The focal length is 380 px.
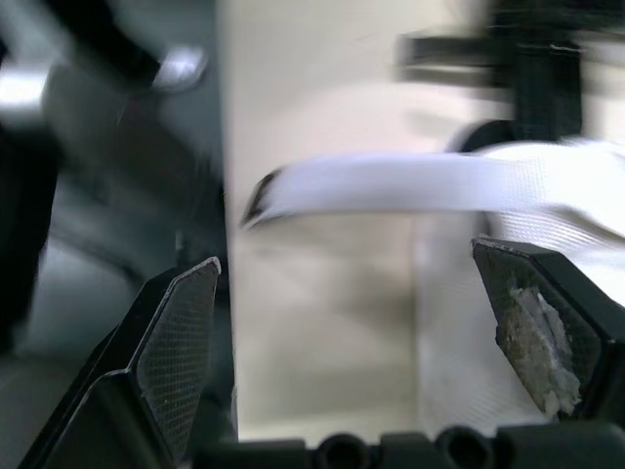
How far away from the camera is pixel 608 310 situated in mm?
66

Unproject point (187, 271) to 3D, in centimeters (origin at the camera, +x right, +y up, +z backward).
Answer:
(-2.9, -0.8, -8.7)

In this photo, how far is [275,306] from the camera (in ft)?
0.54

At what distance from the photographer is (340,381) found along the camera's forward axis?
15.8 cm

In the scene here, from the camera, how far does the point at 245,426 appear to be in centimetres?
14.5

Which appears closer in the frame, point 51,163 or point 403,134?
point 403,134

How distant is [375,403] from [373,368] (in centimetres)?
1.3

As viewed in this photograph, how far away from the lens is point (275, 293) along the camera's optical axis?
6.58 inches

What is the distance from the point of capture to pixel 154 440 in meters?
0.07

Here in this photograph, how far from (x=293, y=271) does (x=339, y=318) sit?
0.03 meters

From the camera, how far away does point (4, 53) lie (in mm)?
257

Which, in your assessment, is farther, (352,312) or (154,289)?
(352,312)

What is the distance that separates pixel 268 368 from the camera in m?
0.15

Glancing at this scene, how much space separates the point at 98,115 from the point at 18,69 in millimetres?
52

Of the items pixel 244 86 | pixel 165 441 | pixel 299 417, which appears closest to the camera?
pixel 165 441

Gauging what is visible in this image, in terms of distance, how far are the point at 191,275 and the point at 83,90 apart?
0.858ft

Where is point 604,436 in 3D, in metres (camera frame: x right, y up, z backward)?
(0.039, -0.027, -0.051)

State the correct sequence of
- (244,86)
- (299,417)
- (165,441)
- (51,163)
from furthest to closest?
(51,163) > (244,86) > (299,417) > (165,441)

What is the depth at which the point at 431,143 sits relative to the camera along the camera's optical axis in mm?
200

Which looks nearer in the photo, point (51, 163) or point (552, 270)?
point (552, 270)

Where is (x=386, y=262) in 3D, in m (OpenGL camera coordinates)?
(0.033, -0.012, -0.178)

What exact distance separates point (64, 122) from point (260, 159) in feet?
0.57
